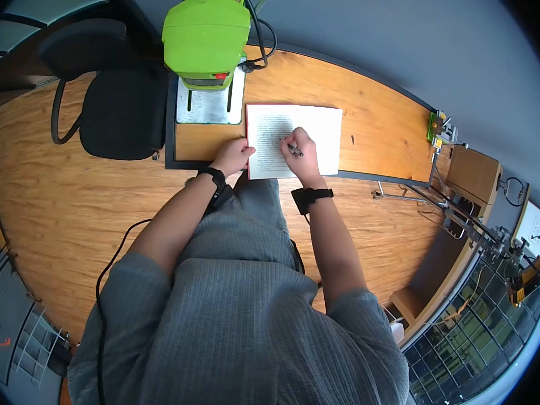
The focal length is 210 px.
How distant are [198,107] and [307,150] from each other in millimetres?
294

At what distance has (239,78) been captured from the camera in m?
0.457

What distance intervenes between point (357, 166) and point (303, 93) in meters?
0.326

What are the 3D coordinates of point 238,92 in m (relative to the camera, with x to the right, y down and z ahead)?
(-0.077, -0.284, 0.475)

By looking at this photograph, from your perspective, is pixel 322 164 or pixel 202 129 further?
pixel 322 164

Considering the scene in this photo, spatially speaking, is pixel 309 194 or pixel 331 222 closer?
pixel 331 222

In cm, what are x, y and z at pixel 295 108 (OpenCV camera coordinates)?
(7.4, -26.1, 53.6)

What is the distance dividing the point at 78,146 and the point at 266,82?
146.4 cm

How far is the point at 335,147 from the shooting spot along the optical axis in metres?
0.615

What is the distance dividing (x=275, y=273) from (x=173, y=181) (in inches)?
57.29

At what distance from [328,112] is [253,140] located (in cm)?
24.0

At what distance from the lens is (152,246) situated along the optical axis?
279 millimetres

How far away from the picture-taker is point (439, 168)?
8.175 feet

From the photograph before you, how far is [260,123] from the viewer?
0.532 m

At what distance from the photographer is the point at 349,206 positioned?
1.872 meters

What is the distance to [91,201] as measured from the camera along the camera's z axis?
1233 millimetres

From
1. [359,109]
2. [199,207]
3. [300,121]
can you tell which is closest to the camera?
[199,207]

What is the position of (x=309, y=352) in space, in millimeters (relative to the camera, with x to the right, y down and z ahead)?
(52, 185, 205)

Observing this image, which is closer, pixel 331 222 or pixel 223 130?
pixel 331 222

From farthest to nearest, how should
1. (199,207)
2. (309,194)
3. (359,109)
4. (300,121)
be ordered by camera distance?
(359,109), (300,121), (309,194), (199,207)

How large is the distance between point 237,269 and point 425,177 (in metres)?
1.041

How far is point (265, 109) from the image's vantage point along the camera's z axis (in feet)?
1.711

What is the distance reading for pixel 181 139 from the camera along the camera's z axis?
516mm
